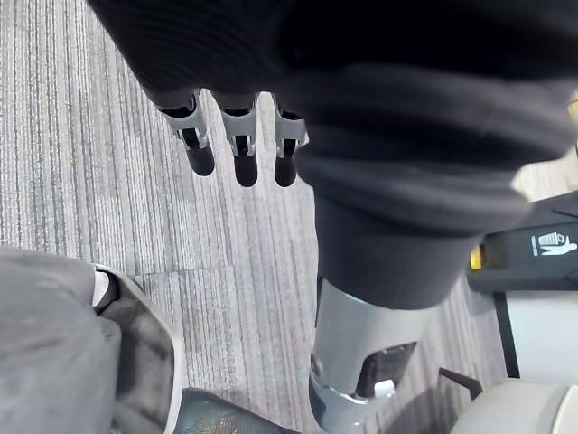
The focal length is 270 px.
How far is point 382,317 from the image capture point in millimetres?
69

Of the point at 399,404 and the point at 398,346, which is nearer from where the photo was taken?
the point at 398,346

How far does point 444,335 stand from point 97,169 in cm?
96.9

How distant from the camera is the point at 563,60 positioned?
0.038m

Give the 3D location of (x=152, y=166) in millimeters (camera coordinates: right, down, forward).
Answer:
(-221, -89, 419)

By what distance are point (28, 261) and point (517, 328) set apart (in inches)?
63.25

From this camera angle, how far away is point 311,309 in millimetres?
545

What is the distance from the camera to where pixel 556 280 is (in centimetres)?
89.6

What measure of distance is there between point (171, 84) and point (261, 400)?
495 millimetres

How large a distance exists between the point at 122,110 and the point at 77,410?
0.408 metres

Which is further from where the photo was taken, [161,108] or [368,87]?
[161,108]

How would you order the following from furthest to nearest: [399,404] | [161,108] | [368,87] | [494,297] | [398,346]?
[494,297]
[399,404]
[161,108]
[398,346]
[368,87]

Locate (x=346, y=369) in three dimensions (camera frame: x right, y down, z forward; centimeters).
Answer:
(1.5, 4.3, 8.2)

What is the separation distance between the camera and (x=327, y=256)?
0.069m

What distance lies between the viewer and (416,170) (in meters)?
0.051

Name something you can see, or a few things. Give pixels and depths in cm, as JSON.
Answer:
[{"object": "large trash can", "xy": [537, 258], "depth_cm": 92.2}]

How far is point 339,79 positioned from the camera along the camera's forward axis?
1.87 inches

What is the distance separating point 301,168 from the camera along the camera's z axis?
6.4 centimetres
